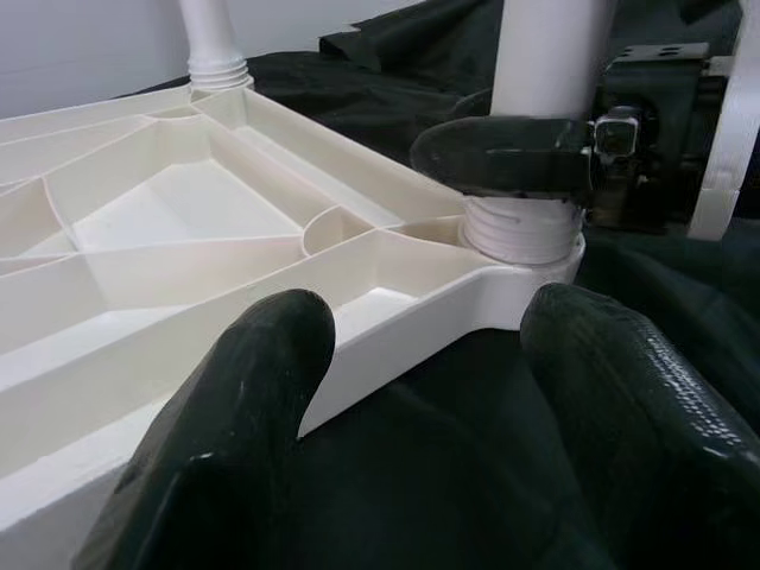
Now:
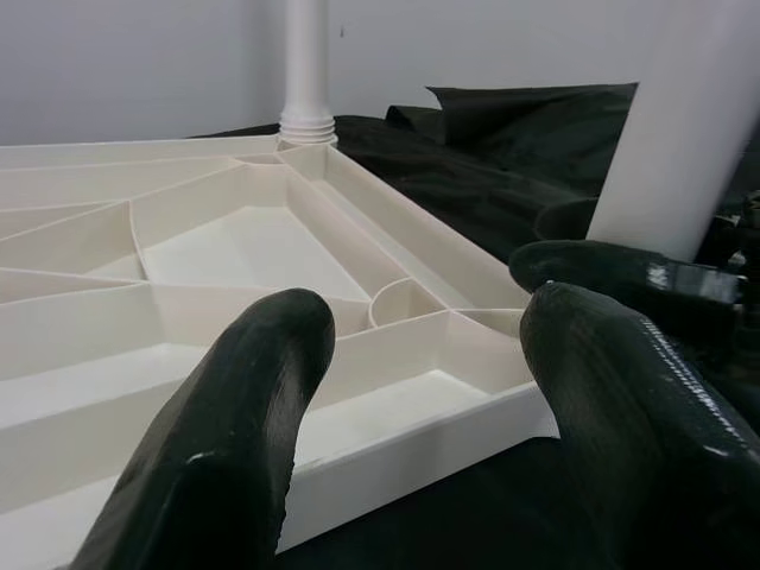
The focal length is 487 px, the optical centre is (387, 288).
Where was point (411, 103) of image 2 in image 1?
[337, 31]
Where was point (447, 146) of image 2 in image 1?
[382, 73]
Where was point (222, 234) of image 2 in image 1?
[157, 195]
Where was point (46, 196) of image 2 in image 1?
out of view
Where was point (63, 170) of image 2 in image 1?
out of view
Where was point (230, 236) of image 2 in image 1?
[165, 196]
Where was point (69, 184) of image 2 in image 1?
out of view
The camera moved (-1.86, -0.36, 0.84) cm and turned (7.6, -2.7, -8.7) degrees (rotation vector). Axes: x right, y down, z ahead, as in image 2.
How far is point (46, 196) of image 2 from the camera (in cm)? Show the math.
Match in image 1: out of view, so can't triangulate
Estimated depth ≈ 30.0 cm
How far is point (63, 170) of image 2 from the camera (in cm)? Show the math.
Match in image 1: out of view, so can't triangulate
Estimated depth ≈ 30.9 cm
